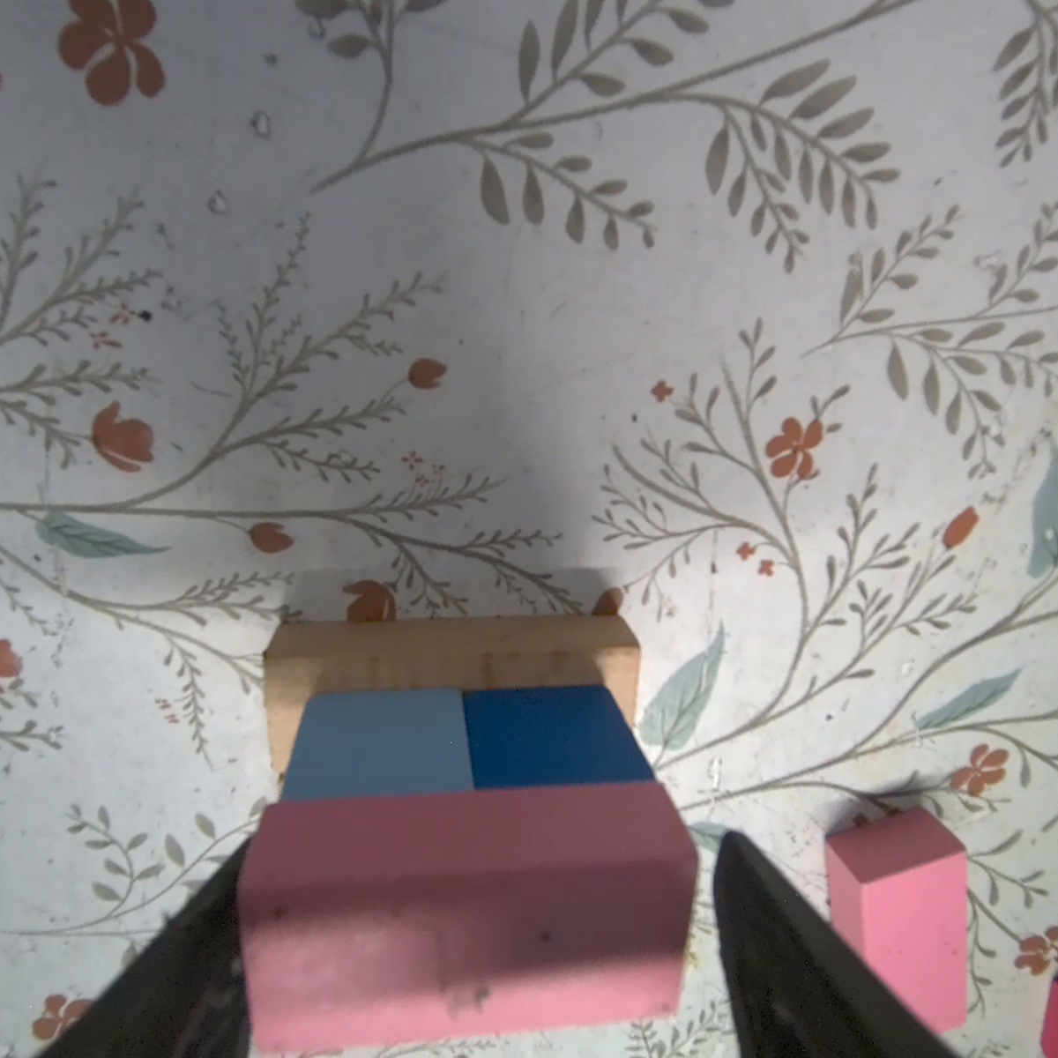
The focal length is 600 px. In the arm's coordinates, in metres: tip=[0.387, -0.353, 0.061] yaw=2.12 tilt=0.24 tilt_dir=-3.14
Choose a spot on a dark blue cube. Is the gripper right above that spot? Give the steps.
Dark blue cube: pixel (553, 737)
Going straight down, the gripper lands at: (489, 873)
Error right in the image ~ 0.014 m
Error up in the image ~ 0.011 m
Image right, in the arm's axes = (cos(yaw), sin(yaw)) = (cos(2.12), sin(2.12)) = (-0.522, 0.853)
Image up, in the arm's axes = (-sin(yaw), cos(yaw)) = (-0.853, -0.522)
Move = error right * image right + error up * image up = 0.014 * (-0.522, 0.853) + 0.011 * (-0.853, -0.522) = (-0.017, 0.006) m
Goal = tip + move = (0.387, -0.353) + (-0.017, 0.006) = (0.370, -0.347) m
Distance to move = sqrt((-0.017)**2 + 0.006**2) = 0.018 m
Lined up (within 0.02 m)? 0.018 < 0.02, so yes
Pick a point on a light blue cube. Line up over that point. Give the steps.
Light blue cube: pixel (379, 741)
Going straight down, the gripper lands at: (489, 873)
Error right in the image ~ -0.017 m
Error up in the image ~ 0.013 m
Image right, in the arm's axes = (cos(yaw), sin(yaw)) = (cos(2.12), sin(2.12)) = (-0.522, 0.853)
Image up, in the arm's axes = (-sin(yaw), cos(yaw)) = (-0.853, -0.522)
Move = error right * image right + error up * image up = -0.017 * (-0.522, 0.853) + 0.013 * (-0.853, -0.522) = (-0.002, -0.021) m
Goal = tip + move = (0.387, -0.353) + (-0.002, -0.021) = (0.385, -0.374) m
Distance to move = sqrt((-0.002)**2 + (-0.021)**2) = 0.021 m
Lined up before moving (within 0.02 m)? 0.021 >= 0.02, so no
